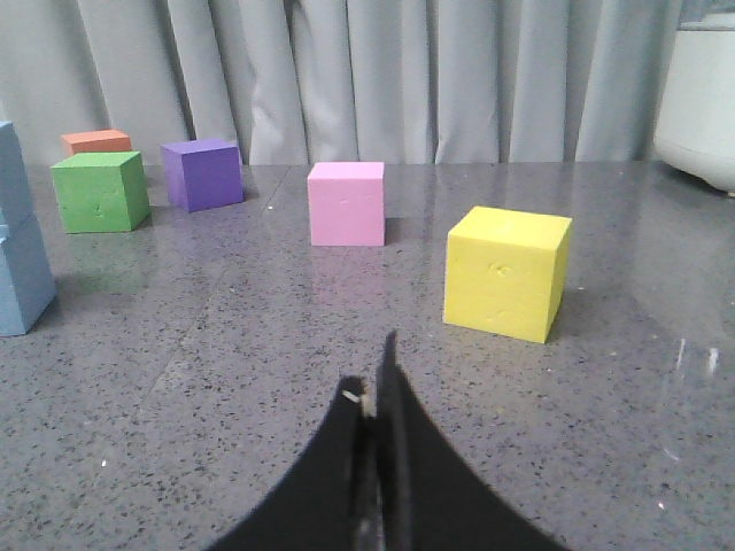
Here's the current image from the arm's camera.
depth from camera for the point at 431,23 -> 0.713 m or so.
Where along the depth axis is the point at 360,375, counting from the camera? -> I'd estimate 0.301 m.
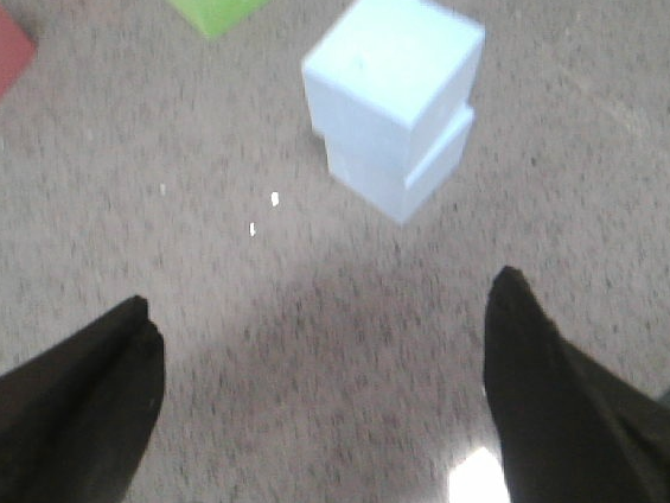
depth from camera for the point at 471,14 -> 0.397 m or so.
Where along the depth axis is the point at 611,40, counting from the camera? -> I'd estimate 0.383 m.
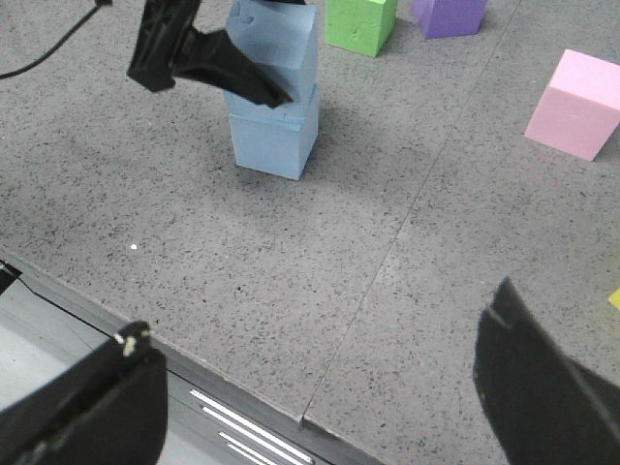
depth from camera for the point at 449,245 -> 0.380 m or so.
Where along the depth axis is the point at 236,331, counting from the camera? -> I'd estimate 0.337 m.
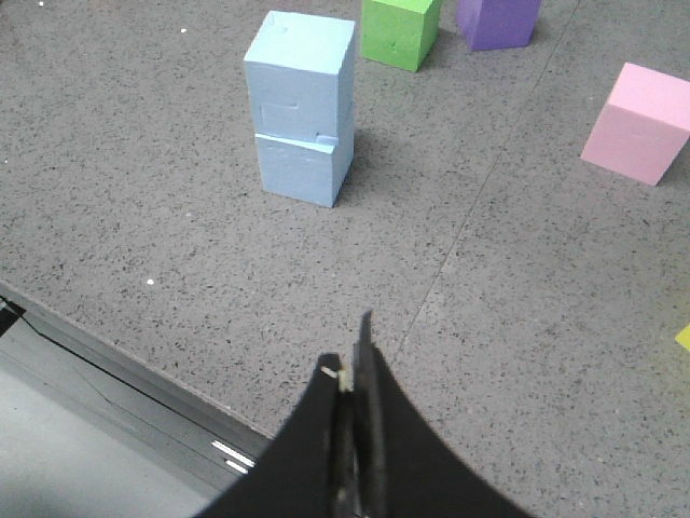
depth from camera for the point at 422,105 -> 0.491 m or so.
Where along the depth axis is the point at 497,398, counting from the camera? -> I'd estimate 0.333 m.
